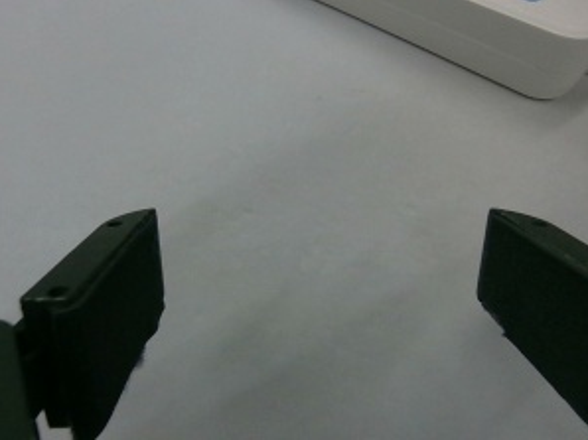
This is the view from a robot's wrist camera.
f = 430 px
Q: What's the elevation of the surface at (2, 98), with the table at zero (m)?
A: 0.000 m
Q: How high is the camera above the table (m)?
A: 0.122 m
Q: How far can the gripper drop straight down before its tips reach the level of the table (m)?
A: 0.020 m
